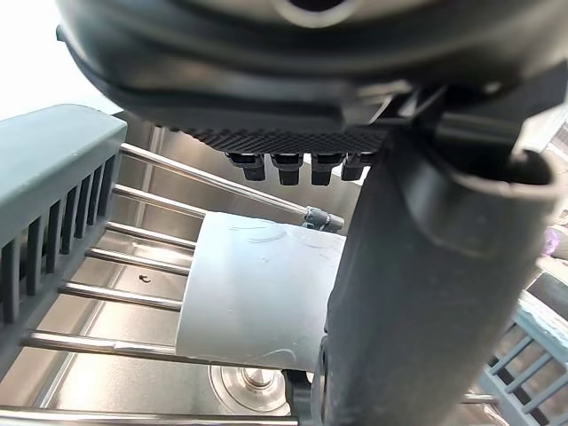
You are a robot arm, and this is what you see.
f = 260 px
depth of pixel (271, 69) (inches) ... 1.7
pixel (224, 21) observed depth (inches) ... 1.5
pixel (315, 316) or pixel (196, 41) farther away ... pixel (315, 316)
